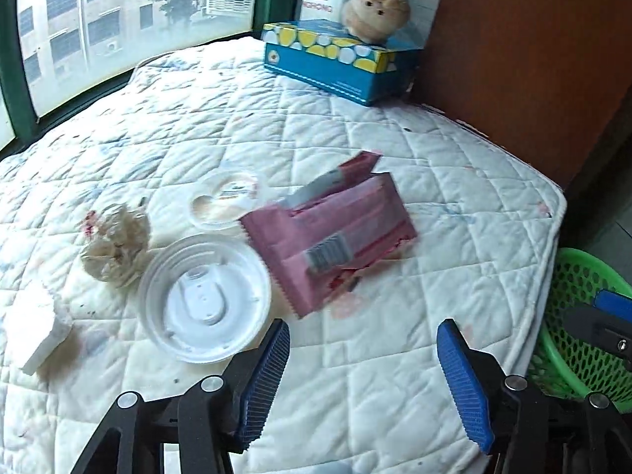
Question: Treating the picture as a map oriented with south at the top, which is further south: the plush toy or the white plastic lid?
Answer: the plush toy

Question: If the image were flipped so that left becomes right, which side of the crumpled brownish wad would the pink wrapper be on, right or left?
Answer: left

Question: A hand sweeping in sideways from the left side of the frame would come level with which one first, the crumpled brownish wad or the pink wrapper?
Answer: the crumpled brownish wad

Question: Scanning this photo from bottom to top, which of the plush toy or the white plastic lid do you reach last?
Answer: the plush toy

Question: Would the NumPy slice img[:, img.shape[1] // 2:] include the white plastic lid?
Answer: no

